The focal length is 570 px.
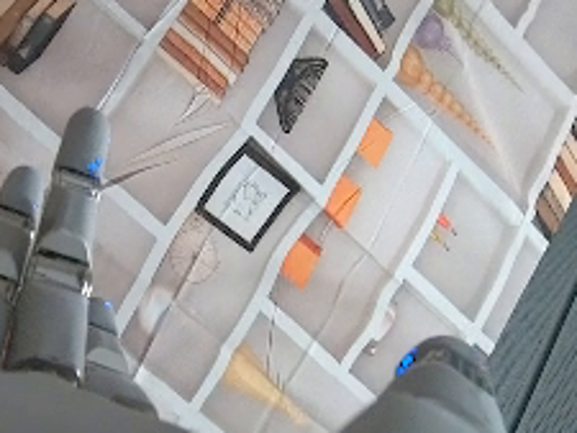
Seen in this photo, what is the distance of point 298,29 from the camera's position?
2.623ft

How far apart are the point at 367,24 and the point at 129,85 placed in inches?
14.27

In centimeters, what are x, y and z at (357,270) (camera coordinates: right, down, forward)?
(8.0, 6.8, 83.0)

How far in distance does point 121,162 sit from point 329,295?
1.060ft

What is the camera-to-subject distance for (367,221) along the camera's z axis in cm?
84.5

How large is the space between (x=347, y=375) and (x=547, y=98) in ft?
1.719

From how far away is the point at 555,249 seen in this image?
6.901ft

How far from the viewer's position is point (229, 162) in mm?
729

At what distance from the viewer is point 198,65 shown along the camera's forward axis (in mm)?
711

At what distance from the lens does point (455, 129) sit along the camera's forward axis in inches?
37.11

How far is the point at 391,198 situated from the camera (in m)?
0.869

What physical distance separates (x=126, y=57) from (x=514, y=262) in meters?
0.645

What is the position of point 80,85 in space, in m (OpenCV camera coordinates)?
(-0.234, -0.140, 0.619)

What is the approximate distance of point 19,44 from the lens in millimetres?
579

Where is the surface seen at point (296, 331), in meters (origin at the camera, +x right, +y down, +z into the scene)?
(0.003, 0.137, 0.767)

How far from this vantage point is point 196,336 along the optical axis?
67.8cm

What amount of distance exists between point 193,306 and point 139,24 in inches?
12.58

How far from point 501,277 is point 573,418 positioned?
2.858 ft
